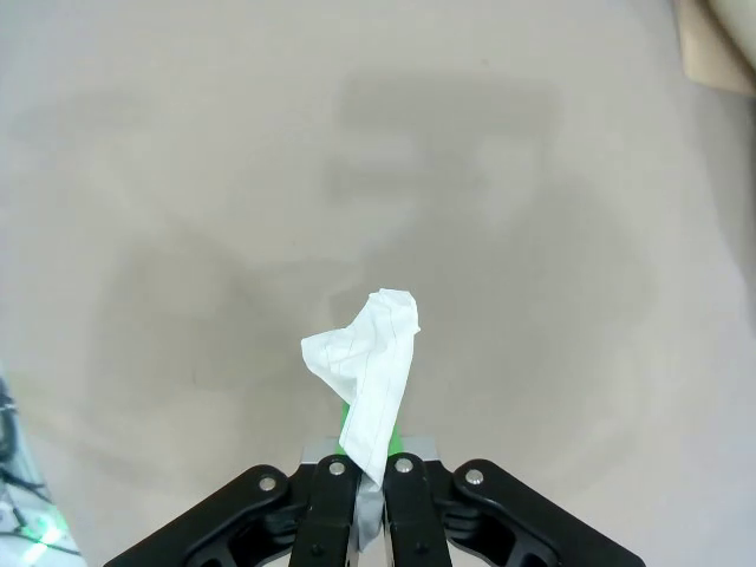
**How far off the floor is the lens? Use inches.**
About 6.3 in.

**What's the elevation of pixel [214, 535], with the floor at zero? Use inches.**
About 4.1 in.

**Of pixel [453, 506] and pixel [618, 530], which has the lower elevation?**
Pixel [618, 530].

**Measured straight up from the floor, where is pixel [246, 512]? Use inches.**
About 3.7 in.

